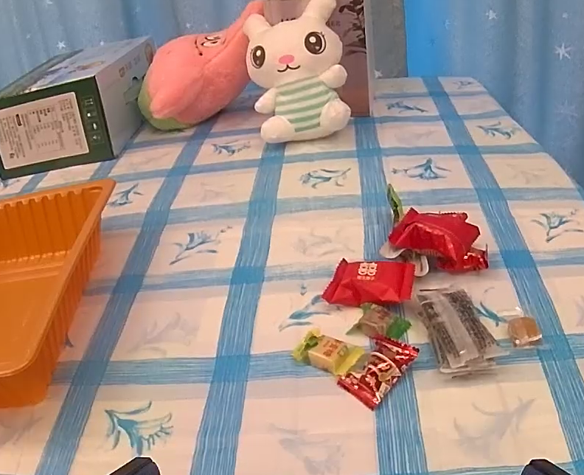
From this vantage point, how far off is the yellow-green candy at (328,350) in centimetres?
38.3 cm.
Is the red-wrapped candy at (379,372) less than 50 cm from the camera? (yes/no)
Yes.
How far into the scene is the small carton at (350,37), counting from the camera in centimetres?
70.8 cm.
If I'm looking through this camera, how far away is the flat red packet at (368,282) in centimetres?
42.3 cm.
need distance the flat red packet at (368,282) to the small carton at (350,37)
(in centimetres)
41.9 cm.
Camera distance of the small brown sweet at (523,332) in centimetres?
37.3 cm.
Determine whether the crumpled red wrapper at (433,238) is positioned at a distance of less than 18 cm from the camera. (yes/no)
No.
